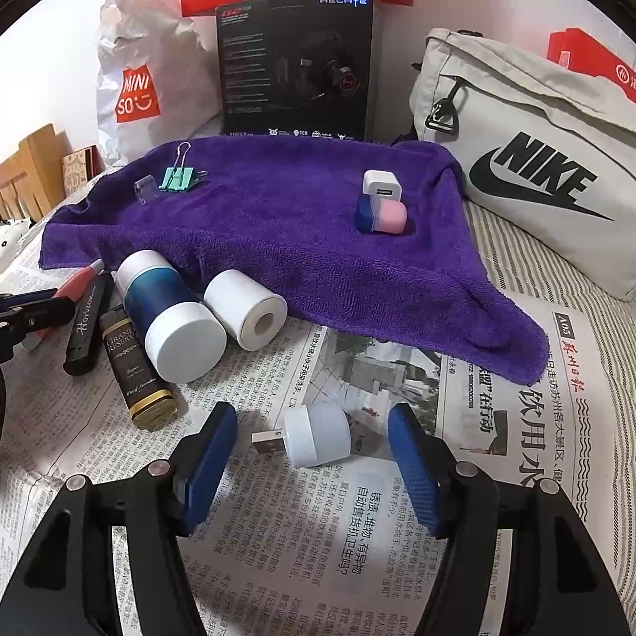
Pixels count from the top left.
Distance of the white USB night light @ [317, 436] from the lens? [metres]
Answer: About 0.102 metres
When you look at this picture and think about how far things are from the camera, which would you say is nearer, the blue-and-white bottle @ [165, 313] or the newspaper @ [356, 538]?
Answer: The newspaper
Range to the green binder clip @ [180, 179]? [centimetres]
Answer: About 25.5 centimetres
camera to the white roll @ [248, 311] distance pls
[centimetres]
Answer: About 12.5 centimetres
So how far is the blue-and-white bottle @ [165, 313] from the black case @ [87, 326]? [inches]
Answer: About 3.1 inches
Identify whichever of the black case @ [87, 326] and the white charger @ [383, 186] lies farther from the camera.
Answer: The white charger
